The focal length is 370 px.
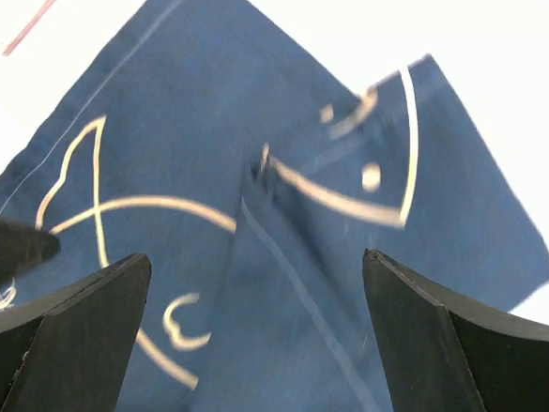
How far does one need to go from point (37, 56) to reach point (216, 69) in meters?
0.142

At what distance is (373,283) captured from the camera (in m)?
0.135

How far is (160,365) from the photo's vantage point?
0.806ft

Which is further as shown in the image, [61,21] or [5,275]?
[61,21]

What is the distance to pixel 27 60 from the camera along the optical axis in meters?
0.273

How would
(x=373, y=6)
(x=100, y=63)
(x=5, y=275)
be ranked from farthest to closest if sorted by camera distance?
1. (x=100, y=63)
2. (x=373, y=6)
3. (x=5, y=275)

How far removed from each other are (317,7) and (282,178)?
110 mm

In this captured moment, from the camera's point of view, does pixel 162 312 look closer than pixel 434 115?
No

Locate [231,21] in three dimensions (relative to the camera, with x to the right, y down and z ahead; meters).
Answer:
(-0.029, -0.122, 0.245)

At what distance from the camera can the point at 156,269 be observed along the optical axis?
24.8 centimetres

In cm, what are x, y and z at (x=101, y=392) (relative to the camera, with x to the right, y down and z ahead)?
(-5.0, 5.4, 10.4)

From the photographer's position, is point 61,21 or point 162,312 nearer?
point 162,312

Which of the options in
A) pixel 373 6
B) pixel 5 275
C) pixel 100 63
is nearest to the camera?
pixel 5 275

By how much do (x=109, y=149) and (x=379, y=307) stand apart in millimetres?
213

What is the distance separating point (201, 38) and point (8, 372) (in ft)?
0.757

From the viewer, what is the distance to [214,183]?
9.53 inches

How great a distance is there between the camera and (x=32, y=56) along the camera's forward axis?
27.3cm

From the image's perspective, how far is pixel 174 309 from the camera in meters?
0.245

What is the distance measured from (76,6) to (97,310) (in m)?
0.259

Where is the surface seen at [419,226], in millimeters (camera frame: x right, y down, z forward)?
(85, 12, 219)

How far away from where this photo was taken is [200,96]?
0.809ft

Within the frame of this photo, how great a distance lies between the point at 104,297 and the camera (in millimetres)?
107

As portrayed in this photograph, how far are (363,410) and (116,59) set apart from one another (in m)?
0.283
